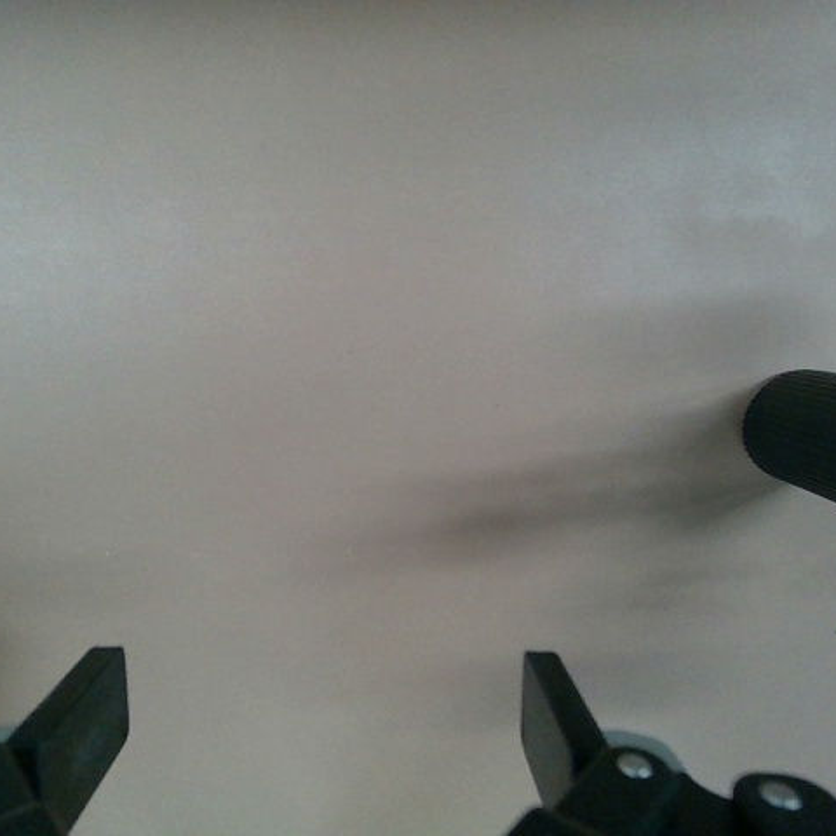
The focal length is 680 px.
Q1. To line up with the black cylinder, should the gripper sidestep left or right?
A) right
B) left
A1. A) right

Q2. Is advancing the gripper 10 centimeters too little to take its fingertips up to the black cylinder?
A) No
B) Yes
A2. B) Yes

